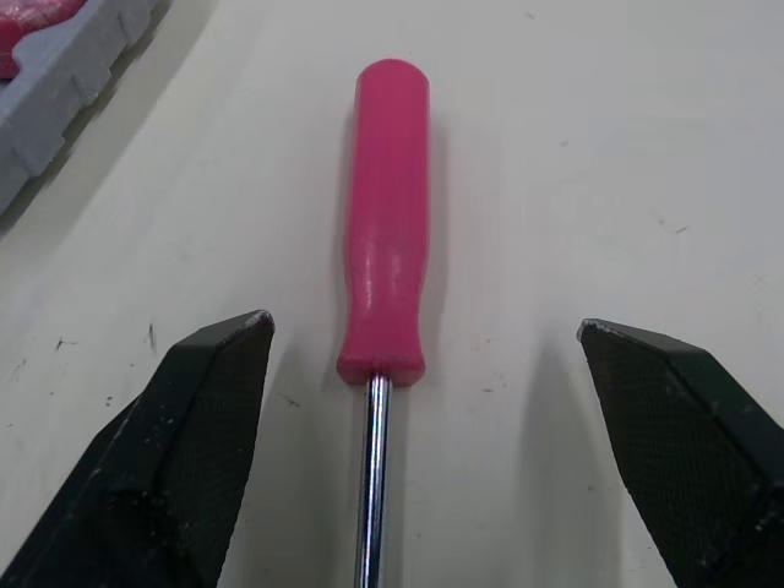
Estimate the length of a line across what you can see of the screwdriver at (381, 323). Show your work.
True size ≈ 1.6 cm
Opposite edges: (347, 323), (418, 325)
Apparent size = √((418 − 347)² + (325 − 323)²) = 71 px
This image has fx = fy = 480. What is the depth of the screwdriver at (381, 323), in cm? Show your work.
Distance from the camera = focal length × true size / apparent size = 480 × 1.6 / 71 = 10.8 cm
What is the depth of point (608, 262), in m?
0.13
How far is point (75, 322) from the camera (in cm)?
11.5
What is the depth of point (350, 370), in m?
0.10
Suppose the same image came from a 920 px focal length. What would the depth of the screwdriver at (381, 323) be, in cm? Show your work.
Distance from the camera = focal length × true size / apparent size = 920 × 1.6 / 71 = 20.7 cm
